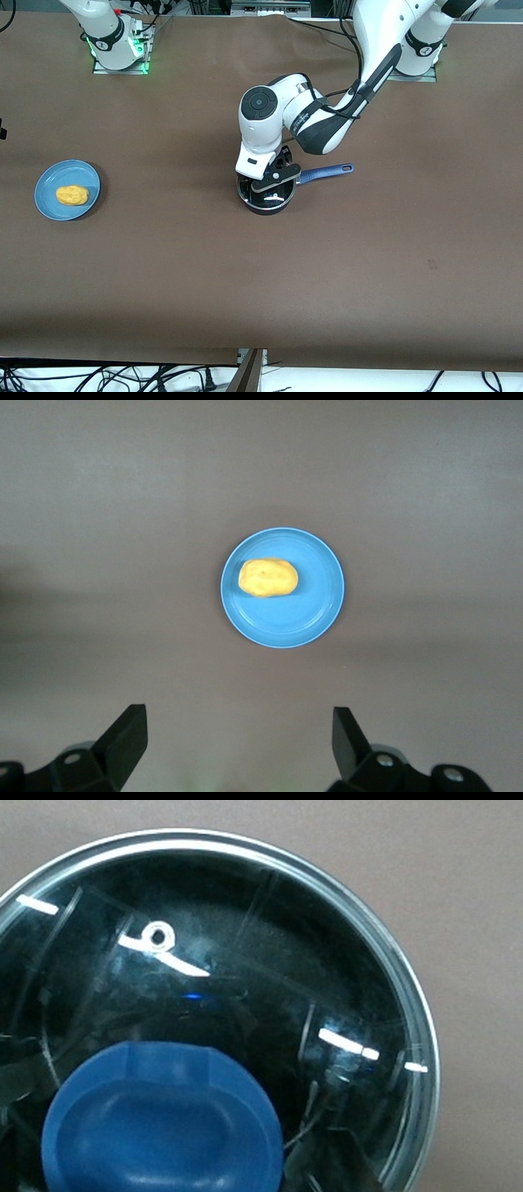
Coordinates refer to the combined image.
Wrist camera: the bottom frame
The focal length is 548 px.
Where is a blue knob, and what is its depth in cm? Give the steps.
Location: (161, 1144)
Opposite edges: (40, 1144), (281, 1156)
Apparent span = √((281 - 40)² + (1156 - 1144)²) = 241 px
True span ≈ 6.1 cm
Distance from the camera = focal length × true span / apparent span = 548 × 6.1 / 241 = 13.9 cm
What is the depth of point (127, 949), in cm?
18.0
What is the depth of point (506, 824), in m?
0.257
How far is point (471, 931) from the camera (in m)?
0.262
